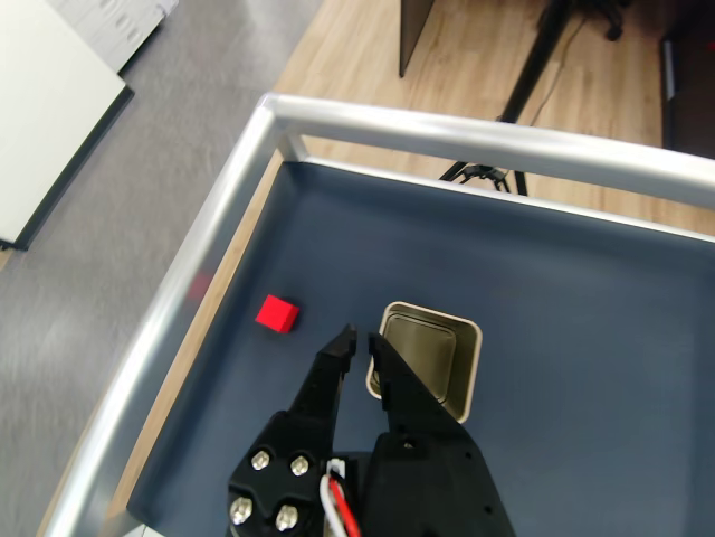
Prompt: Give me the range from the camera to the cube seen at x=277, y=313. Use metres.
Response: 0.276 meters

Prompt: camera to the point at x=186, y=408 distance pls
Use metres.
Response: 0.282 meters

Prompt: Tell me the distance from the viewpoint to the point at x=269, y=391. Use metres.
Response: 0.286 meters

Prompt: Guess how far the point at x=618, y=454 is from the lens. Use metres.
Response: 0.237 meters

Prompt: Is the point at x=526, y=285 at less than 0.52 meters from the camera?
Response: yep

